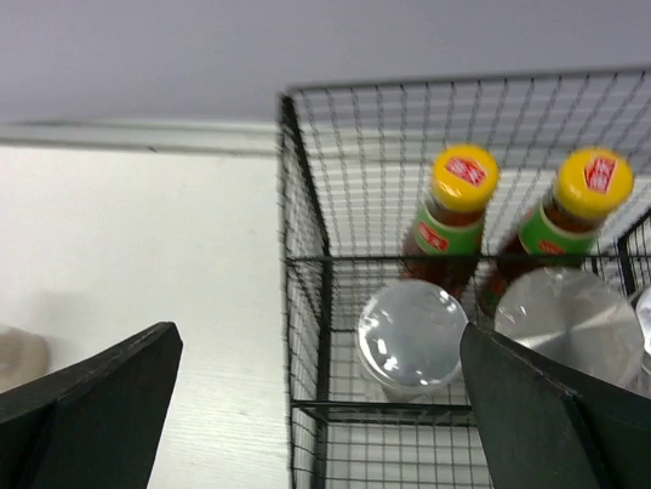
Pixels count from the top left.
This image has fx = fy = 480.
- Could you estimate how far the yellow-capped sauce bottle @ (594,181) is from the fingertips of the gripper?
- ~15.5 centimeters
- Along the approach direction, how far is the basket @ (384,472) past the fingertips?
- ~4.5 centimeters
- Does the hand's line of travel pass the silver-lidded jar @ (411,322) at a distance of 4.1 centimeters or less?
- No
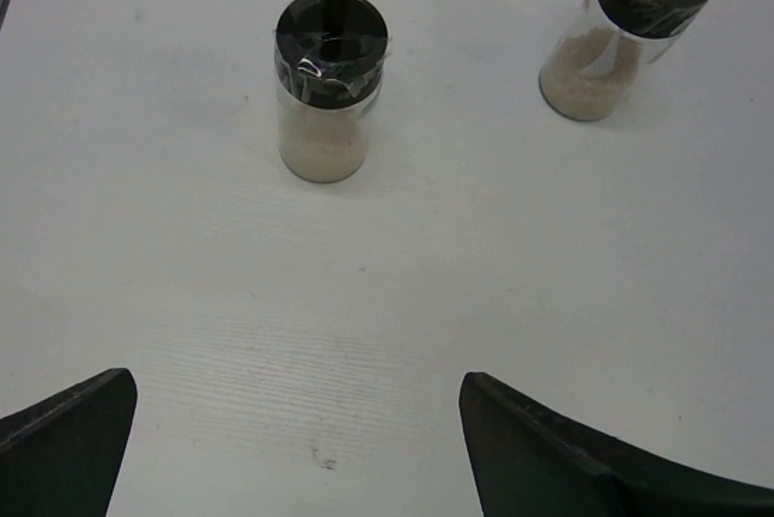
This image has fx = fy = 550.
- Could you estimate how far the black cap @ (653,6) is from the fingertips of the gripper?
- ~32.4 centimeters
